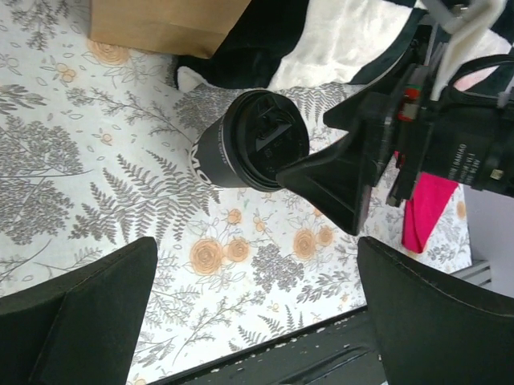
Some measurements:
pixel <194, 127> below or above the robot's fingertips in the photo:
Above.
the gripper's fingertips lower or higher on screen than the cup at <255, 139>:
Lower.
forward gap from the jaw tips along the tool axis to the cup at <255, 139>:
14.6 cm.
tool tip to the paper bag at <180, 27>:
25.2 cm.
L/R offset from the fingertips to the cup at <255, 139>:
Left 0.5 cm.
